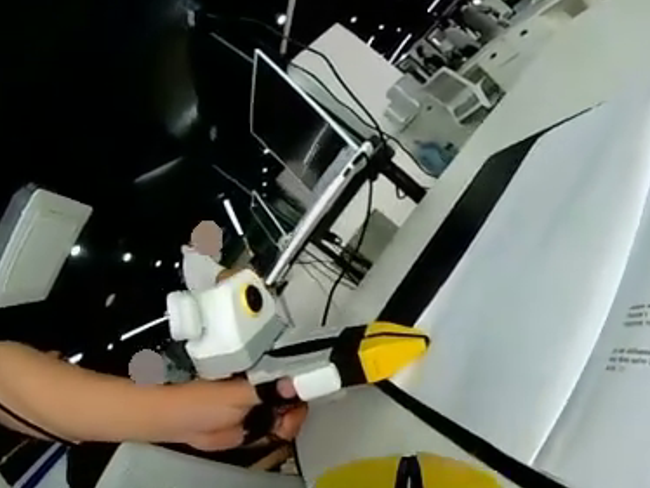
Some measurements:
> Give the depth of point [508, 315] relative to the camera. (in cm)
18.2 cm.
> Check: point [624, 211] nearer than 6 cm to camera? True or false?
False.
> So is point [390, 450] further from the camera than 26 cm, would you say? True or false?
False.
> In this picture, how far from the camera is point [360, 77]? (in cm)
434.6 cm.
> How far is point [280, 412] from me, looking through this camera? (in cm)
28.7 cm.
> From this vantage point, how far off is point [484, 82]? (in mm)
2784 mm.
